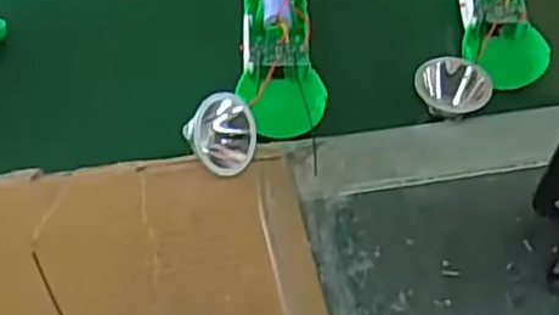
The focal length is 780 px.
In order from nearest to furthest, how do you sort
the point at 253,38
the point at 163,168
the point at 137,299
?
the point at 137,299, the point at 163,168, the point at 253,38

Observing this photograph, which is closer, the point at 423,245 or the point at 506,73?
the point at 423,245

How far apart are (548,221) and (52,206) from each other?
254mm

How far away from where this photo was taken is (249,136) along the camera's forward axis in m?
0.414

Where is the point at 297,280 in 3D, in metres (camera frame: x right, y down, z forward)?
(0.008, 0.060, 0.381)

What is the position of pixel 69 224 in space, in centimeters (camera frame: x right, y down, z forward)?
(-10.5, 3.4, 39.0)

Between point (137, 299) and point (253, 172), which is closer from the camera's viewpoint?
point (137, 299)

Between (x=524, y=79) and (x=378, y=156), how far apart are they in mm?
105

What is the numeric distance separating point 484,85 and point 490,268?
4.09 inches

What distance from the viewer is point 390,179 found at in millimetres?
423

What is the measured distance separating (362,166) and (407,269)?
0.063m

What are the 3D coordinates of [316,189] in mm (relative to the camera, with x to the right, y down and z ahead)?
(20, 17, 420)

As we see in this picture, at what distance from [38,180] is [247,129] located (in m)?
0.112

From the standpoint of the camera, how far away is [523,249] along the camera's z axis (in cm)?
40.4

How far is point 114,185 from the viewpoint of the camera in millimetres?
407

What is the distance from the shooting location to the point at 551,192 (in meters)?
0.406

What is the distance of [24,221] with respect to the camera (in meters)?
0.388

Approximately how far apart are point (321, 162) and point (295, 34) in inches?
3.23

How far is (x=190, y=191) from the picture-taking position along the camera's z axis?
409 mm

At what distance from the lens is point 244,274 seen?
383mm

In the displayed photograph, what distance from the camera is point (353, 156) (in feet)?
1.406

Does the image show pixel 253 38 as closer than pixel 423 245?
No

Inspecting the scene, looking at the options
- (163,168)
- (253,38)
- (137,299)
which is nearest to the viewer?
(137,299)
